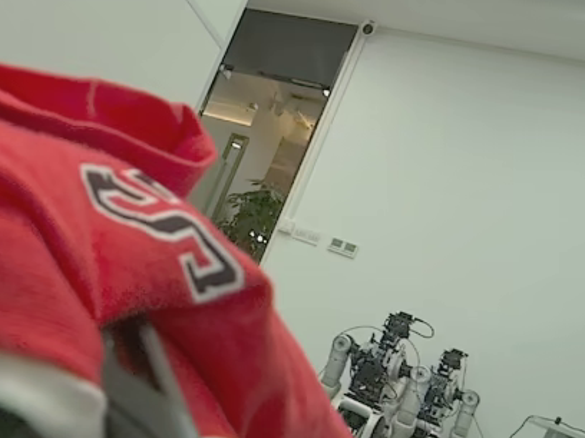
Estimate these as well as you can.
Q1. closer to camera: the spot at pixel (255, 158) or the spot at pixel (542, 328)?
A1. The spot at pixel (542, 328) is closer to the camera.

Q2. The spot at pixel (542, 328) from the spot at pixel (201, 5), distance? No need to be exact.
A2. 3.0m or so.

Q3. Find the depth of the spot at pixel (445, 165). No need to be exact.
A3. That's 4.4m.

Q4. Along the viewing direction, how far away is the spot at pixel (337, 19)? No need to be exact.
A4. About 4.7m.

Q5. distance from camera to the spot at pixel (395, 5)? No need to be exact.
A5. I'd say 4.4m.

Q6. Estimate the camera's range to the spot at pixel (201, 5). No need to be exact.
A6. I'd estimate 1.5m.

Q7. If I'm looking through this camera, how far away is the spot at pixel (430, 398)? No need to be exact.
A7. 3.5m, roughly.

